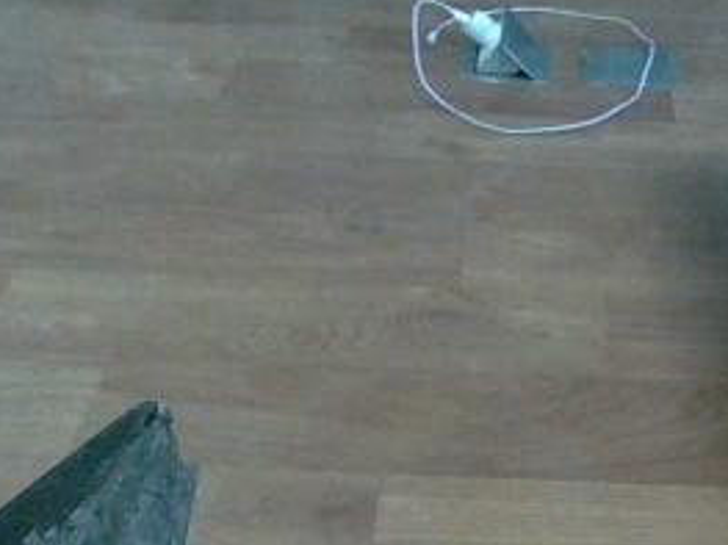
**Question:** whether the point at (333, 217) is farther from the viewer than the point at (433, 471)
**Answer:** yep

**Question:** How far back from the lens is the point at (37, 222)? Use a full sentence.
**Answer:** From the look of it, the point at (37, 222) is 115.4 cm from the camera.

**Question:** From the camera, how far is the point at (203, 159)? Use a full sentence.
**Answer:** In this image, the depth of the point at (203, 159) is roughly 124.4 cm.

